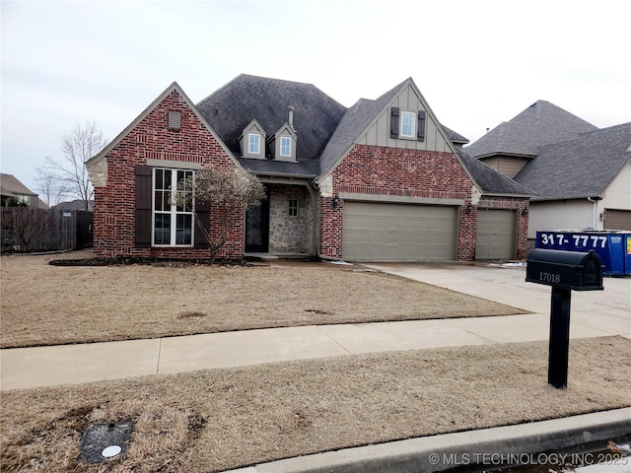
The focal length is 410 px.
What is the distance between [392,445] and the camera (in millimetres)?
2807

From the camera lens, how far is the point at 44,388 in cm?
354

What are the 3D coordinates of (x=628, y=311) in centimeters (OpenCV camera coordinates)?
(593, 143, 782)

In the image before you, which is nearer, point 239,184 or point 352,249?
point 239,184

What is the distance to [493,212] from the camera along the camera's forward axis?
17469 mm

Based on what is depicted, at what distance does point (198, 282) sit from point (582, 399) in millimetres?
7168

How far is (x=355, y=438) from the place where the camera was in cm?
287

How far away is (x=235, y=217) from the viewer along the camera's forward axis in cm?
1323

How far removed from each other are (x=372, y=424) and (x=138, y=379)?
2160mm

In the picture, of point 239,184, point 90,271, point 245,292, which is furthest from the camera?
point 239,184

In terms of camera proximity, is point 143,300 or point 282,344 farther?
point 143,300

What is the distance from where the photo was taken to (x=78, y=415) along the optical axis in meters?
3.08

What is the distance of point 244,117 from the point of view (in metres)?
17.2

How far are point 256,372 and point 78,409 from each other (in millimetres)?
1508

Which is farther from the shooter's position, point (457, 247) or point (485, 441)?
point (457, 247)

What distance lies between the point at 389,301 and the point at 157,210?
7984 millimetres

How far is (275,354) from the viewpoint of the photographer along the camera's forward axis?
4.68 m

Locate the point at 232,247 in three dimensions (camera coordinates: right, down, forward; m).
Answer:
(-2.68, 0.37, 13.30)

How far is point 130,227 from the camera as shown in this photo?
1223 centimetres

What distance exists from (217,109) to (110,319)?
13.0 metres

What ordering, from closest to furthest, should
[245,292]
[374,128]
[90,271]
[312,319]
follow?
[312,319], [245,292], [90,271], [374,128]

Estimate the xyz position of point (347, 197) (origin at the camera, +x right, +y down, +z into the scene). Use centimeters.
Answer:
(115, -140, 1484)

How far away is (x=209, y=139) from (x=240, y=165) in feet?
4.04
